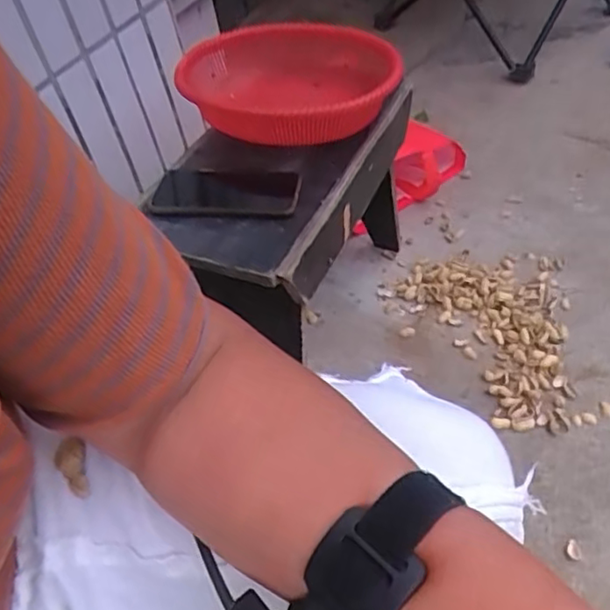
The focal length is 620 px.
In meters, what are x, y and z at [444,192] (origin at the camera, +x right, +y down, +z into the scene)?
(0.281, -0.227, 1.255)

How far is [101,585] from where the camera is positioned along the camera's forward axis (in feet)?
1.11

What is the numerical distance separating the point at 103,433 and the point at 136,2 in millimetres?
953

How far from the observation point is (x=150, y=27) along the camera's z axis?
1.08 m

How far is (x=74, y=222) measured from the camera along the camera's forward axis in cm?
23.1

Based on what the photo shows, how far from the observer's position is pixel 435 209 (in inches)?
48.03

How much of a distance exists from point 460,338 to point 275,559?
0.77m

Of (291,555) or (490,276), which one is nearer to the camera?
(291,555)

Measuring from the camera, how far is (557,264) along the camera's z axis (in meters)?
1.03

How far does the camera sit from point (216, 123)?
841 mm

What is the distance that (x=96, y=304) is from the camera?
24.0 cm

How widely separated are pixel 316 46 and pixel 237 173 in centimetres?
26.1

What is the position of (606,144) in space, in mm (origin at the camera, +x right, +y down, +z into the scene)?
(653, -349, 1354)

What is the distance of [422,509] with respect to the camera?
0.22 meters

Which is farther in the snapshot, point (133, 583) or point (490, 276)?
point (490, 276)

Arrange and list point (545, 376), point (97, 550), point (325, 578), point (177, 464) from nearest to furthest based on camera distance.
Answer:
point (325, 578) → point (177, 464) → point (97, 550) → point (545, 376)

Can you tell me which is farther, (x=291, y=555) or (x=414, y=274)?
(x=414, y=274)

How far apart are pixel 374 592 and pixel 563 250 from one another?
930 millimetres

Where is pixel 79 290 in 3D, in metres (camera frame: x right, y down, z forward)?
(-0.085, -0.005, 0.234)

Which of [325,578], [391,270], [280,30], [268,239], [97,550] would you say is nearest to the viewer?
[325,578]

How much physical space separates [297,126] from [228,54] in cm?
29.5

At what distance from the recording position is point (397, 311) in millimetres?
1030

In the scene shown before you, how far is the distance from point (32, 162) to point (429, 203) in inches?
42.69
